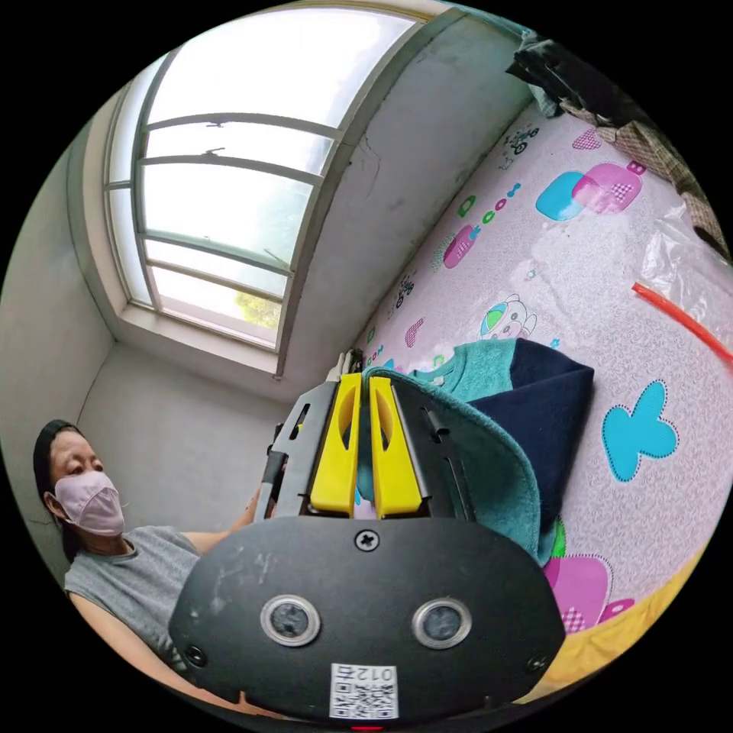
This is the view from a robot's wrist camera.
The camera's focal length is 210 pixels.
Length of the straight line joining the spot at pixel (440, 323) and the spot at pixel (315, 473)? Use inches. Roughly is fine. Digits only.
21
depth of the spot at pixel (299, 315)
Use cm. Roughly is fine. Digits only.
125
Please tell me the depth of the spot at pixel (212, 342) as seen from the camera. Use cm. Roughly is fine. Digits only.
168
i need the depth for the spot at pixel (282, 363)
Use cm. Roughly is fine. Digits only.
168
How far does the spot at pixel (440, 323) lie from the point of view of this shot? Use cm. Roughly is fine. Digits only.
54
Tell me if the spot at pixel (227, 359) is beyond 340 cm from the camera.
no
